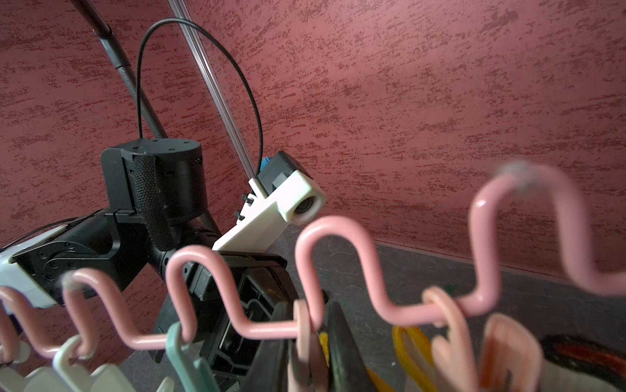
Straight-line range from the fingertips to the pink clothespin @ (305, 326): 1.9 cm.
